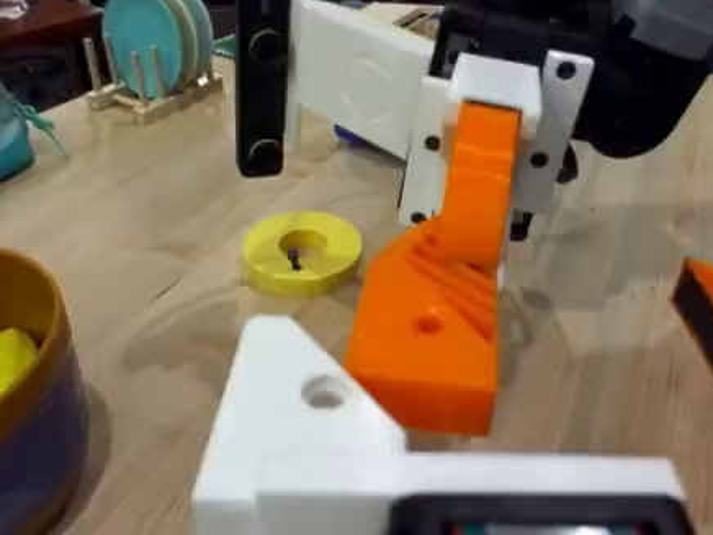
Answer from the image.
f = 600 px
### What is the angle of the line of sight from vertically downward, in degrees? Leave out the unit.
52

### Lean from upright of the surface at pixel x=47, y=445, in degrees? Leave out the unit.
4

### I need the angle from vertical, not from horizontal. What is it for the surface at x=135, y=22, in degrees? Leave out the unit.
10

